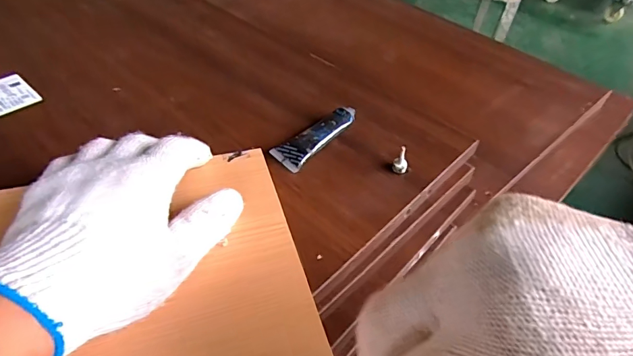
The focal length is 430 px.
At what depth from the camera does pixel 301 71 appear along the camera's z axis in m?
0.47

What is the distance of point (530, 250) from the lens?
0.432 ft

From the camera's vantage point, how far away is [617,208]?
6.294ft

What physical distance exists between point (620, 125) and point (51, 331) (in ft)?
3.07

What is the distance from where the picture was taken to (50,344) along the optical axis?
19.0cm

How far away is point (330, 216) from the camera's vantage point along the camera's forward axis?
0.33m

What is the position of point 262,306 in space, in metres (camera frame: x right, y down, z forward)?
(-0.032, 0.075, 0.251)

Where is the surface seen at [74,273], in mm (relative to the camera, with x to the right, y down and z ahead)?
(-113, 45, 202)

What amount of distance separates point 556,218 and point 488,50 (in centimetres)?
84.3

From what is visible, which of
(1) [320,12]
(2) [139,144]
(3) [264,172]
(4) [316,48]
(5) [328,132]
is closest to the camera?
(2) [139,144]

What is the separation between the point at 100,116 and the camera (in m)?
0.40

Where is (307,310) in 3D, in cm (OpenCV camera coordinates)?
(-0.5, 7.7, 25.1)

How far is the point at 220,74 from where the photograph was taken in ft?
1.50

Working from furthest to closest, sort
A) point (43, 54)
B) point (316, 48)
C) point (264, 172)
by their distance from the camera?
point (316, 48) → point (43, 54) → point (264, 172)

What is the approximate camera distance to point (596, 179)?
200.5 centimetres

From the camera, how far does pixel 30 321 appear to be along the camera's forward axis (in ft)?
0.60

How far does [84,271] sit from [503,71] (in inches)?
32.92

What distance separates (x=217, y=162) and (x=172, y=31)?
0.875ft

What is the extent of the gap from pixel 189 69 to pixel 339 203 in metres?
0.24

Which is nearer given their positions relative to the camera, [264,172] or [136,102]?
[264,172]

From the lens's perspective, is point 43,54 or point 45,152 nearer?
point 45,152

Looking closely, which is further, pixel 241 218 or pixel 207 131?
pixel 207 131

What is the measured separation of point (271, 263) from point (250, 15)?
90.5 cm
